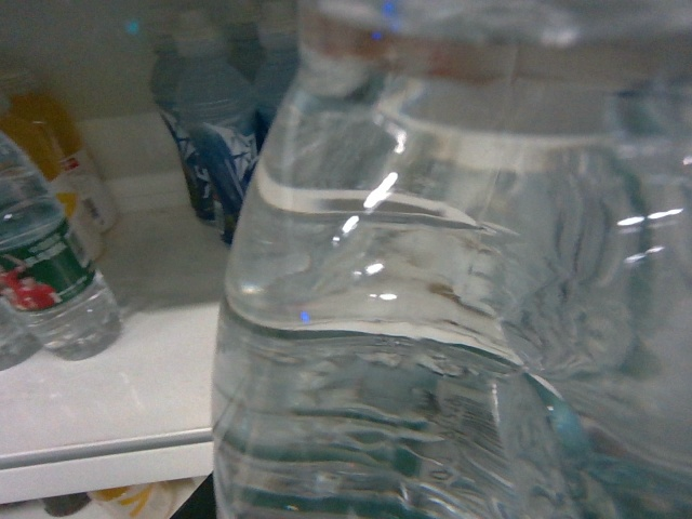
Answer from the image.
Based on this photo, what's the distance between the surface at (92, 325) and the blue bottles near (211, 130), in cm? 20.0
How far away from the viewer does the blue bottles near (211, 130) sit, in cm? 39.3
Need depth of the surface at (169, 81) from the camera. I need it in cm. 39.8
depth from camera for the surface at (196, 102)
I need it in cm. 38.4
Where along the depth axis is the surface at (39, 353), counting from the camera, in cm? 38.7
